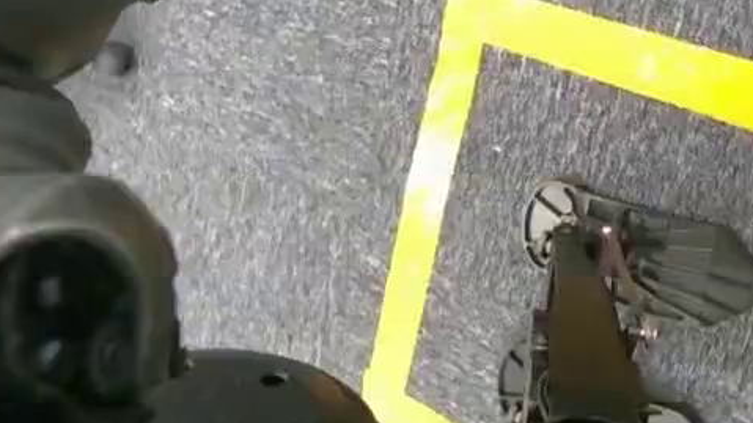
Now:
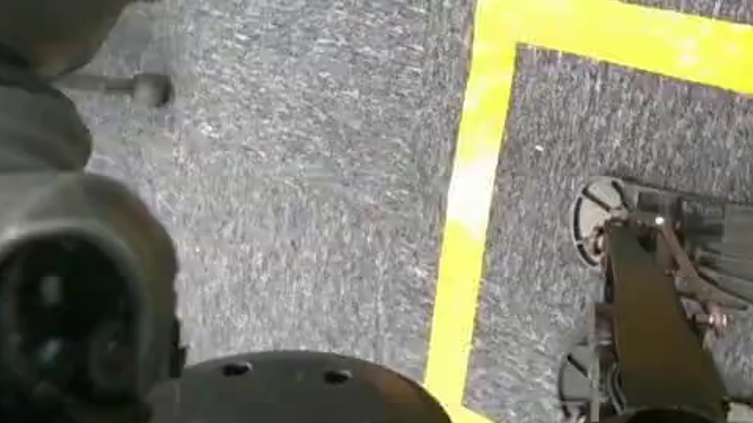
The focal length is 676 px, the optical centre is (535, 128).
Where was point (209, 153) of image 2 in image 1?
[169, 126]
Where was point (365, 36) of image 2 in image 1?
[334, 24]
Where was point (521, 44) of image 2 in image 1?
[487, 46]
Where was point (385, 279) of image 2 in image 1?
[338, 264]
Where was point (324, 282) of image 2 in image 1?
[277, 263]
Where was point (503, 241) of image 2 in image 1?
[456, 236]
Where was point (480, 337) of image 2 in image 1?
[427, 328]
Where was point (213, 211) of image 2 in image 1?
[168, 184]
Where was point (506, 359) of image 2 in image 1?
[451, 351]
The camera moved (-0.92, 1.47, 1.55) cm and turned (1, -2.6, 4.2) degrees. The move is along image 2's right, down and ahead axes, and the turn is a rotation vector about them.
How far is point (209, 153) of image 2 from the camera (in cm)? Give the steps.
In image 1: (169, 126)
Lens distortion: small
Without the rotation = (169, 126) rotated by (-1, 2.6, -4.2) degrees = (209, 163)
Parallax in y = 163 - 153 = 10 px
Pixels from centre = 163 - 128 = 35 px
Depth = (focal length * move down - pixels from centre * move ahead) / parallax = (676 * 1.47 - 35 * 1.55) / 10 = (993.72 - 54.25) / 10 = 939.47 / 10 = 93.9 cm
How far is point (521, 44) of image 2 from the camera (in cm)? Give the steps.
In image 1: (487, 46)
Lens distortion: small
Without the rotation = (487, 46) rotated by (-1, 2.6, -4.2) degrees = (512, 61)
Parallax in y = 61 - 44 = 17 px
Pixels from centre = 61 - 128 = -67 px
Depth = (focal length * move down - pixels from centre * move ahead) / parallax = (676 * 1.47 - (-67) * 1.55) / 17 = (993.72 - (-103.85)) / 17 = 1097.57 / 17 = 64.6 cm
